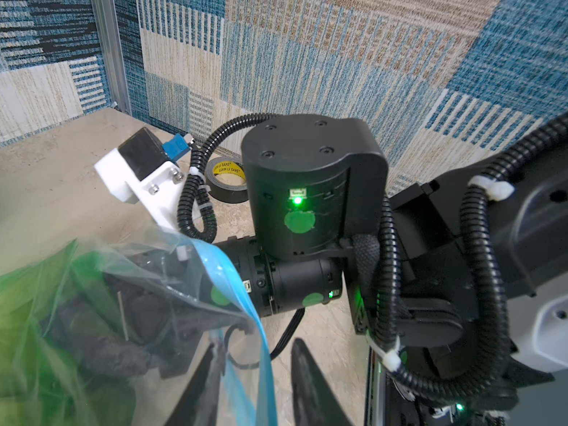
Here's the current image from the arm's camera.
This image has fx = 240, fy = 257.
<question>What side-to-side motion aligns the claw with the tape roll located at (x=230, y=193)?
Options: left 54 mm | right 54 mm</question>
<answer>left 54 mm</answer>
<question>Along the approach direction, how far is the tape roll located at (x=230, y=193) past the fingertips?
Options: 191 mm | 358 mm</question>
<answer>358 mm</answer>
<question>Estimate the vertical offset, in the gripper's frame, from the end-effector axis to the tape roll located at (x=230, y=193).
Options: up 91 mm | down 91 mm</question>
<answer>down 91 mm</answer>
